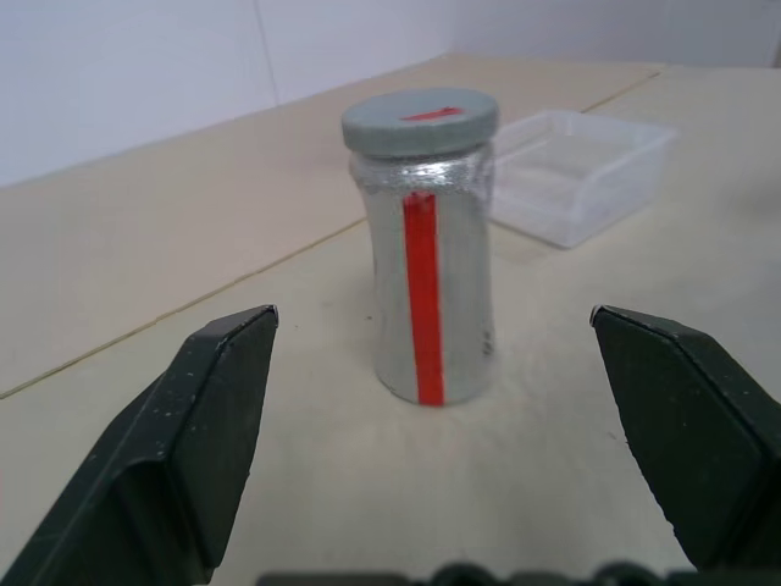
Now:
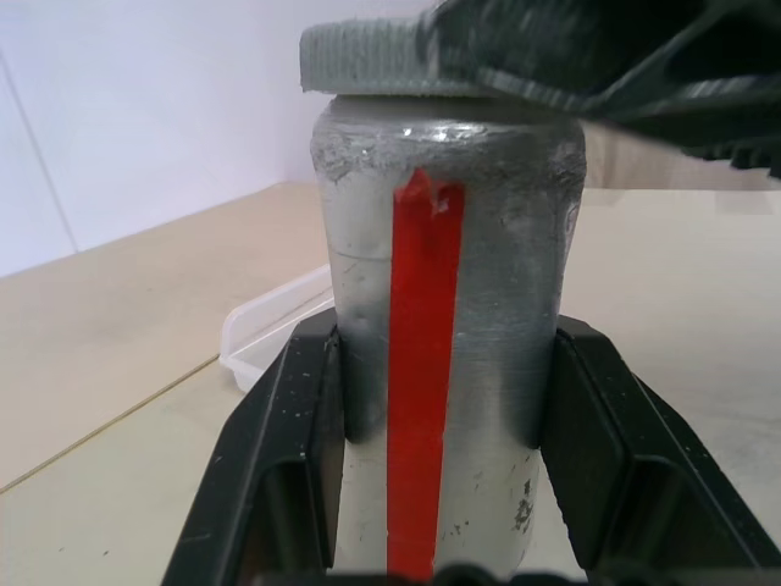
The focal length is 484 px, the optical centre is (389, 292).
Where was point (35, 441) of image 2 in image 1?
[302, 231]
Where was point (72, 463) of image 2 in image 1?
[336, 246]
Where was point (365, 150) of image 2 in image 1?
moved
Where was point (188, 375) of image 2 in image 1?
hidden
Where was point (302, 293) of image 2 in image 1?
[510, 137]
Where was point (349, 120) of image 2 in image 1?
moved
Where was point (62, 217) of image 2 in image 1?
[264, 70]
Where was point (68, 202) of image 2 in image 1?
[269, 55]
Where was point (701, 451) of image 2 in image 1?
on the gripper
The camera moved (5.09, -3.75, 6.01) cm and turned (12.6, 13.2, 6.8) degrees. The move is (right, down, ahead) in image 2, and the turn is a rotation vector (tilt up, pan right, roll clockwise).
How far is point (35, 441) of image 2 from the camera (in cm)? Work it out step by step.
Match in image 1: (302, 231)
Lens distortion: small
Without the rotation = (302, 231) rotated by (-12.6, -13.2, -6.8) degrees = (179, 356)
Disparity in x = 179 - 35 = 144 px
Pixels from centre = 179 - 389 = -210 px
Depth = (focal length * move right - pixels from centre * move ahead) / disparity = (484 * 5.09 - (-210) * 6.01) / 144 = (2463.56 - (-1262.1)) / 144 = 3725.66 / 144 = 25.9 cm
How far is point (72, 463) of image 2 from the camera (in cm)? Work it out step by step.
Match in image 1: (336, 246)
Lens distortion: small
Without the rotation = (336, 246) rotated by (-12.6, -13.2, -6.8) degrees = (218, 368)
Disparity in x = 218 - 72 = 146 px
Pixels from centre = 218 - 389 = -171 px
Depth = (focal length * move right - pixels from centre * move ahead) / disparity = (484 * 5.09 - (-171) * 6.01) / 146 = (2463.56 - (-1027.71)) / 146 = 3491.27 / 146 = 23.9 cm
